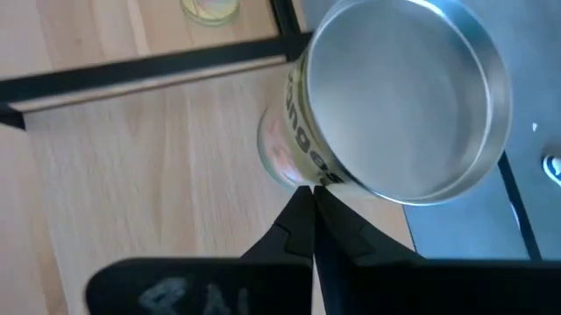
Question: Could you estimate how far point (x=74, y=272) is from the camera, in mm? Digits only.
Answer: 142

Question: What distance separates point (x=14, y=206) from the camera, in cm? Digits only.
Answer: 26.2

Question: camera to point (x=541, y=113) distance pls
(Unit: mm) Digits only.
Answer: 1526

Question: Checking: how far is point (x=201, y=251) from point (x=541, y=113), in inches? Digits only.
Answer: 79.6

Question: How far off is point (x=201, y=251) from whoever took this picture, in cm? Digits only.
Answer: 15.6

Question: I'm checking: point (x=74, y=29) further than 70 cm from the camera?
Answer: no

